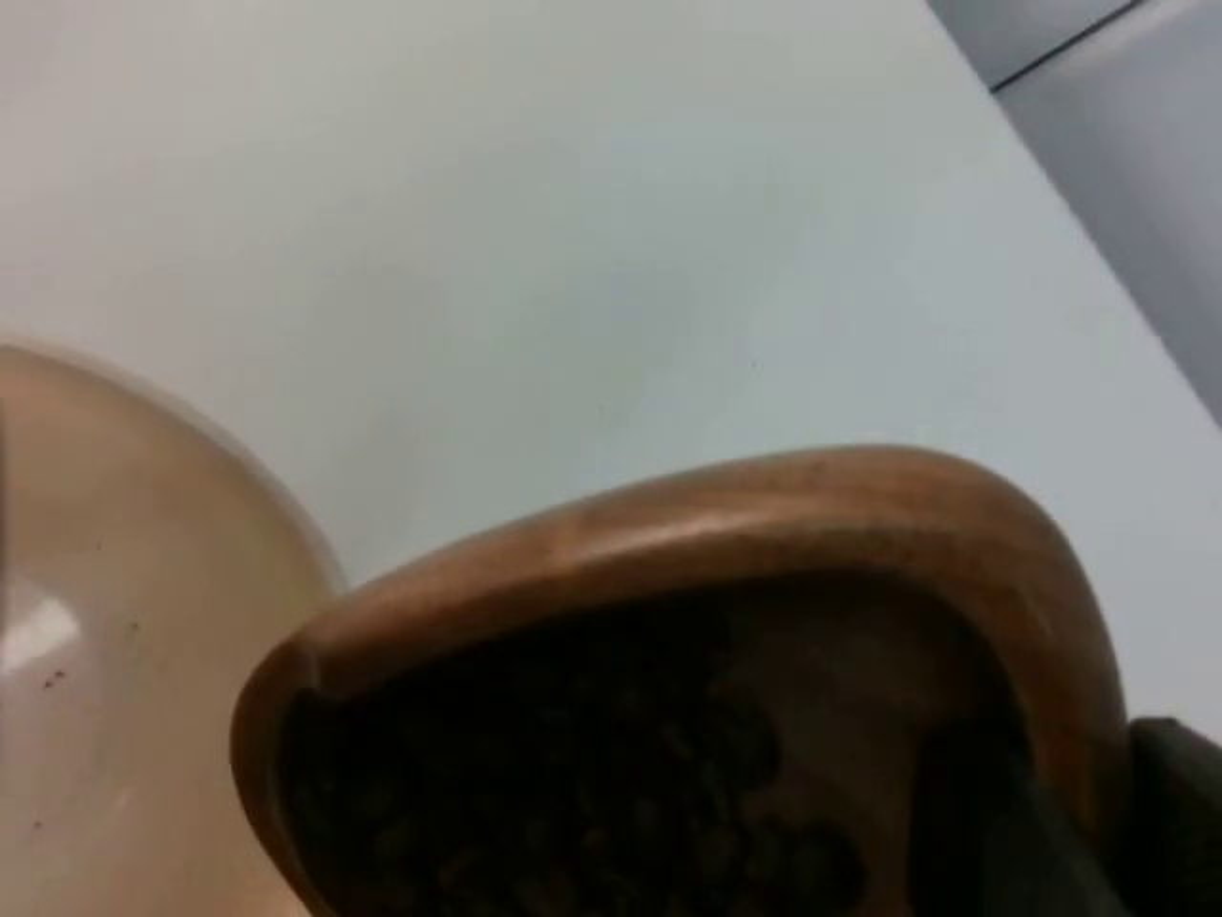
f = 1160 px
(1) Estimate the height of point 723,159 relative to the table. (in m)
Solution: Its height is 0.000m.
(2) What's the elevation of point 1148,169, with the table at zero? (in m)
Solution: It's 0.018m up.
